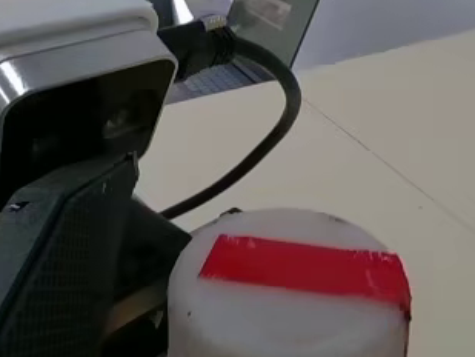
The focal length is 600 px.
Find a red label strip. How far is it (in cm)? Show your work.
Location: (257, 260)
Opposite edges: (212, 249), (407, 287)
Apparent span = √((407 − 212)² + (287 − 249)²) = 199 px
Physical span ≈ 3.3 cm
Depth = focal length × physical span ÷ apparent span = 600 × 3.3 ÷ 199 = 9.9 cm
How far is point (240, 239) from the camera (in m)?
0.104
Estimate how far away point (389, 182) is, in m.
0.502
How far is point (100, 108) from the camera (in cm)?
12.6
